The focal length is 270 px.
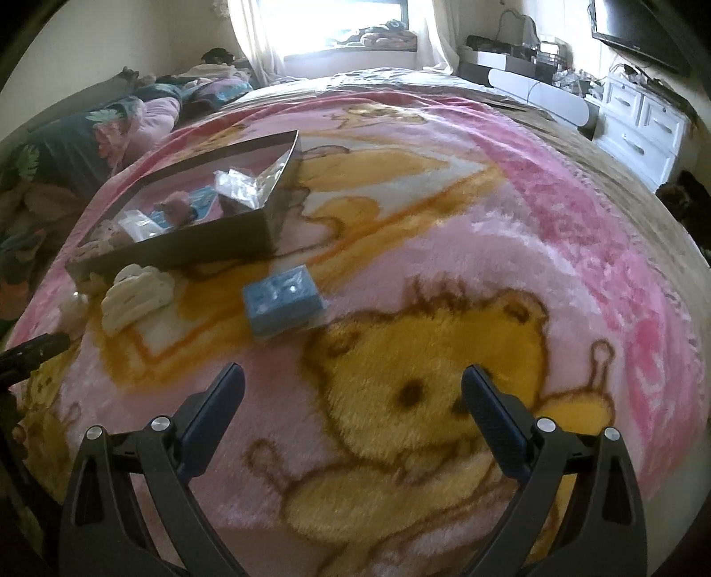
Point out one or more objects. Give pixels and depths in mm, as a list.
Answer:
- small blue box (284, 299): 143 mm

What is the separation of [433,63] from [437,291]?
289.4 cm

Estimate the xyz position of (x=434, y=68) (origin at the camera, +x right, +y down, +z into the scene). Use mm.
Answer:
(780, -2142, 1866)

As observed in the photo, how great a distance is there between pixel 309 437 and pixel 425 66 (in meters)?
2.983

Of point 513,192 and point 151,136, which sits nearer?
point 513,192

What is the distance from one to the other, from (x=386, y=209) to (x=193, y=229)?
0.540 ft

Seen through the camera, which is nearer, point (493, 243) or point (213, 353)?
point (213, 353)

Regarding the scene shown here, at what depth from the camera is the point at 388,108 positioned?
49.6 centimetres

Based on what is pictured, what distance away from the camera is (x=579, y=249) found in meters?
0.188

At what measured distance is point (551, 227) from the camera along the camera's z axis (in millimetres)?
209

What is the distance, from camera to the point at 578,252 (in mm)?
186

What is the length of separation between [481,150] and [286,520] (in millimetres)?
439

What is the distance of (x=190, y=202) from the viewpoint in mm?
249

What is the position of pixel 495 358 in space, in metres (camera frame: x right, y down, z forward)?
(0.080, 0.038, 0.135)

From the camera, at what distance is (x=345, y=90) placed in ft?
2.098

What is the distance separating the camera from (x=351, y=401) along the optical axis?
12.5cm

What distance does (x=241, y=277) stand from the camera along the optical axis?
193 millimetres
